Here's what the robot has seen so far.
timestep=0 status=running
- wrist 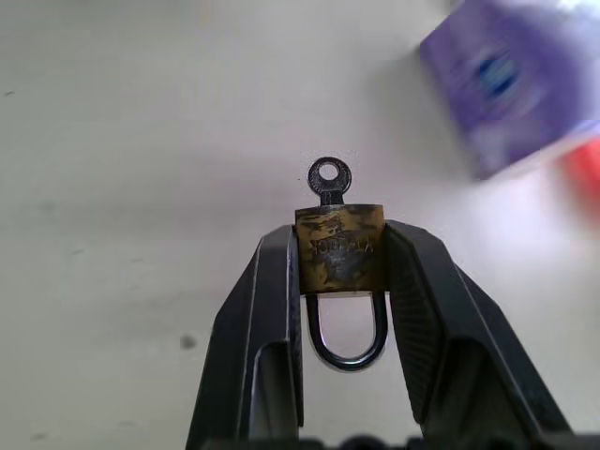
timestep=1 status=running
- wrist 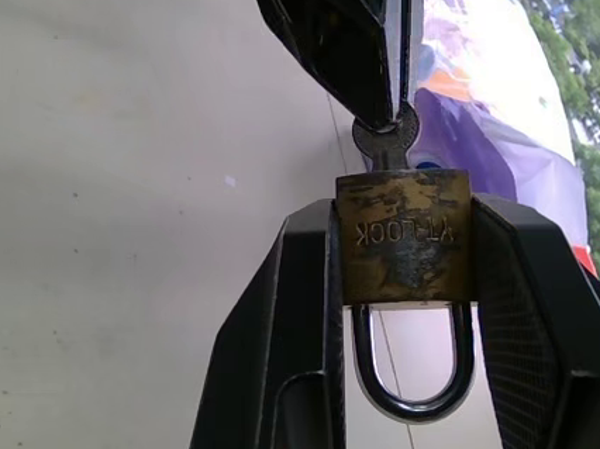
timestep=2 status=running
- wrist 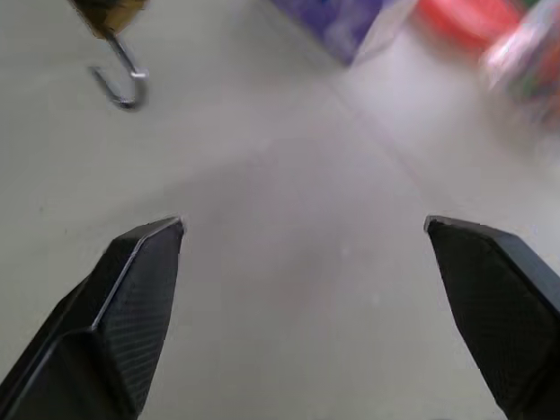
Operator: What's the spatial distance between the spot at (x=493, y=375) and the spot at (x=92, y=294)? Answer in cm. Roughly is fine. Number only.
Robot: 8
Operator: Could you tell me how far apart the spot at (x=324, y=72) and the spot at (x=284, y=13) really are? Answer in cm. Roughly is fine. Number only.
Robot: 8
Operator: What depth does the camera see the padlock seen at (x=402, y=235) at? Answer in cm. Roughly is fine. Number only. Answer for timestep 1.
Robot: 9
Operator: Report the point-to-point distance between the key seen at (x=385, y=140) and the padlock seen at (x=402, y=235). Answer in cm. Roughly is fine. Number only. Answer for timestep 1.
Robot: 2
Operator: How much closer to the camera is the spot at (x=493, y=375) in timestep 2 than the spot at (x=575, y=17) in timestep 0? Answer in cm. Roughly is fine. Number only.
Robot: 13
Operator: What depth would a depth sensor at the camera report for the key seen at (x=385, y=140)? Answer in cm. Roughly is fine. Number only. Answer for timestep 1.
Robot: 10
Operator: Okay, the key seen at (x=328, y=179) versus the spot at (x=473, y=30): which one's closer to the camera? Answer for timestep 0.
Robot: key seen at (x=328, y=179)
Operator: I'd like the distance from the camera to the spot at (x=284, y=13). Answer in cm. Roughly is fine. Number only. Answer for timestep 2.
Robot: 36
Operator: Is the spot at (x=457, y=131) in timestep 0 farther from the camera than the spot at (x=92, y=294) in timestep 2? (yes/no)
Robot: Yes
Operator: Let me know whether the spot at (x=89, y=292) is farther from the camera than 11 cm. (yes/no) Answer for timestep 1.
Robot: Yes
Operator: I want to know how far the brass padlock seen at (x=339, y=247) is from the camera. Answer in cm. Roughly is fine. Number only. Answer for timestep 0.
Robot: 9
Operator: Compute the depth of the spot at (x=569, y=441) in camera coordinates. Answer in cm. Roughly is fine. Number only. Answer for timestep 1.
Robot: 6
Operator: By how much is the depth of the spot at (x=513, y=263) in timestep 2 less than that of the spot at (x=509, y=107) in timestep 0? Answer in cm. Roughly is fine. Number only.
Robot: 15
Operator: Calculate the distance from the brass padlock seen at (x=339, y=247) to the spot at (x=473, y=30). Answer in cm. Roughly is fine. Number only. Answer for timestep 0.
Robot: 20
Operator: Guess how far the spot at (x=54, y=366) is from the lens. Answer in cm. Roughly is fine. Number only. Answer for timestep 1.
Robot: 19
